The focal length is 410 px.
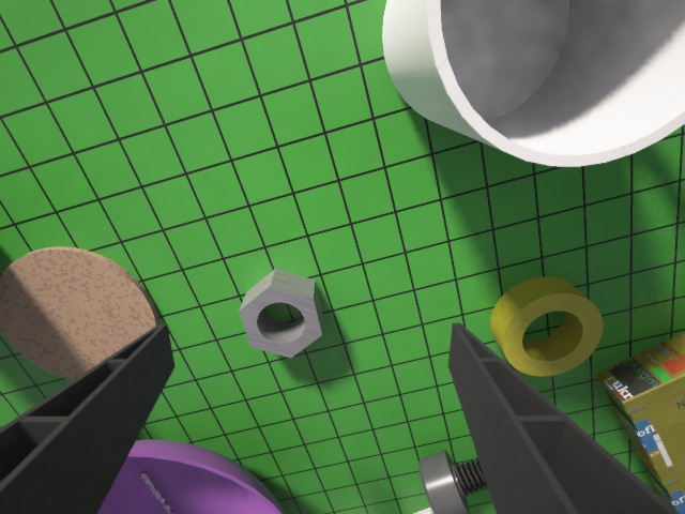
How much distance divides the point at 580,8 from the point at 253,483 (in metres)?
0.278

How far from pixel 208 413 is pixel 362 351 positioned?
10.8 centimetres

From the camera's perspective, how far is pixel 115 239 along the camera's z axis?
8.26 inches

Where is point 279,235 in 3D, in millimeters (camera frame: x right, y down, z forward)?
(-32, -11, 211)

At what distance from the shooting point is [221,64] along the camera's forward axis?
178 millimetres

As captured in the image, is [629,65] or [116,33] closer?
[629,65]

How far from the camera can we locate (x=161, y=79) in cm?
18.0

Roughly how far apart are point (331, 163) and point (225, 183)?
5.3 centimetres

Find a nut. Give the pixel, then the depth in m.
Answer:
(276, 330), 0.223 m

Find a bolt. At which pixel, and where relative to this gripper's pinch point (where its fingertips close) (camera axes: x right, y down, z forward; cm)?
[450, 482], offset (7.6, 10.5, 10.6)

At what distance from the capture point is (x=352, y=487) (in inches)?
11.31

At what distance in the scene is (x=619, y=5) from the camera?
0.140 m

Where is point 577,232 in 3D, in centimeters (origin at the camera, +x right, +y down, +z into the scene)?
(12.3, -1.3, 21.3)

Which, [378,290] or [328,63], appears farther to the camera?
[378,290]

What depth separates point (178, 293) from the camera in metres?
0.223

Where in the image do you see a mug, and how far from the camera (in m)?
[543, 73], 0.178 m

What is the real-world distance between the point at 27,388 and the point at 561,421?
0.291 metres

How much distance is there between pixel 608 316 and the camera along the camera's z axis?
0.768 feet

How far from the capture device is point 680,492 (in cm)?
25.7

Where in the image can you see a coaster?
(72, 308)

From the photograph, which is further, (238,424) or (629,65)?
(238,424)
